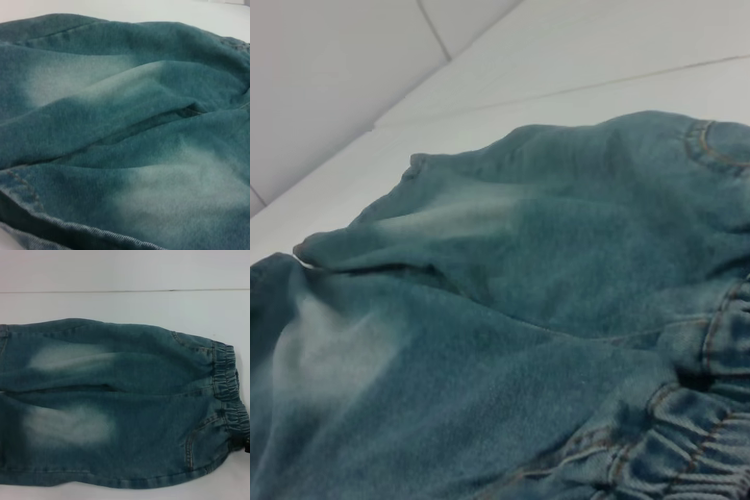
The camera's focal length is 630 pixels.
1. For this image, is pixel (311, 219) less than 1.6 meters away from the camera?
yep
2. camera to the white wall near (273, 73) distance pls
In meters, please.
0.84 meters
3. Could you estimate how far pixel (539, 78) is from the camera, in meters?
0.72 meters
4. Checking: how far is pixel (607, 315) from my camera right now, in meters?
0.30 meters
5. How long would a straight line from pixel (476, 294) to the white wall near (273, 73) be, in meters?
0.62 meters
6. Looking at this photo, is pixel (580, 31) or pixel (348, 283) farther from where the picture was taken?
pixel (580, 31)
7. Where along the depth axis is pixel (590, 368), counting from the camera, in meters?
0.27 meters
